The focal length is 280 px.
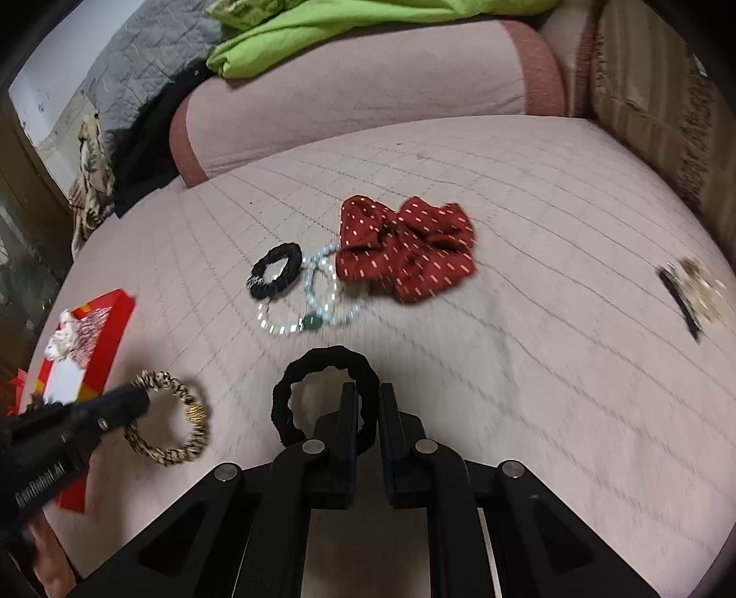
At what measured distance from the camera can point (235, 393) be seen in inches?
6.56

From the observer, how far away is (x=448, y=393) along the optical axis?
0.136 m

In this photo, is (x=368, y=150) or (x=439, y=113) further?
(x=439, y=113)

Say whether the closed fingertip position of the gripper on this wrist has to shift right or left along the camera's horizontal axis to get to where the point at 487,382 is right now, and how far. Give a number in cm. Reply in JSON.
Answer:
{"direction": "right", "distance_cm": 6.3}

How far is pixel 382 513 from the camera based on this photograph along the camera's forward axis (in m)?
0.109

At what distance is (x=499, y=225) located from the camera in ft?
0.614

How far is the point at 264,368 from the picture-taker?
6.80 inches

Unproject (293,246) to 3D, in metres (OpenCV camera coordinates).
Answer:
(-0.055, -0.055, 0.211)

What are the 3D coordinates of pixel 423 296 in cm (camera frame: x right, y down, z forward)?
(3.8, -1.3, 17.2)

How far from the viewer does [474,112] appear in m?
0.352

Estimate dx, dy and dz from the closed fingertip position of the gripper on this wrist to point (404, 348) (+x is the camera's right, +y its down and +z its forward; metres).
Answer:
(0.022, -0.019, 0.027)

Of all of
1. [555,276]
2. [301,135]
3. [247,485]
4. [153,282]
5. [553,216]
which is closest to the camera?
[247,485]

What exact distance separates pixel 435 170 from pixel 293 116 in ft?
1.004

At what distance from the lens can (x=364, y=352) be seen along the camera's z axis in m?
0.162

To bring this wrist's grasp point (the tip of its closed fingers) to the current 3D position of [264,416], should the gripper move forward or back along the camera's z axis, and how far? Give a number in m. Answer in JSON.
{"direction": "forward", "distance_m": 0.024}

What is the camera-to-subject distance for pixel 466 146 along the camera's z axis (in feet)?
0.873

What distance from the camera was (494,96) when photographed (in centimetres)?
32.0

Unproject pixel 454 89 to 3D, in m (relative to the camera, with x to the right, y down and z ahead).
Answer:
(0.147, -0.367, 0.326)

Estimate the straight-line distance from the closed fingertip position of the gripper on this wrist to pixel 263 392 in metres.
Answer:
0.072

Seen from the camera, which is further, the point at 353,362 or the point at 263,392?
the point at 263,392

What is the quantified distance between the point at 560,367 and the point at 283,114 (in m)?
0.515

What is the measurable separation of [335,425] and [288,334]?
10.7 centimetres

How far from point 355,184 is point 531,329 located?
216 mm

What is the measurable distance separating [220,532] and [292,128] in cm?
52.6

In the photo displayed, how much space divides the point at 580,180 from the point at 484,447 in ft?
0.896

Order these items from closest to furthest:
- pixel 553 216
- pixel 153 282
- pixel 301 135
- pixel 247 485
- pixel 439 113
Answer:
pixel 247 485 < pixel 553 216 < pixel 153 282 < pixel 439 113 < pixel 301 135

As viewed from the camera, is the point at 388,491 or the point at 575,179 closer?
the point at 388,491
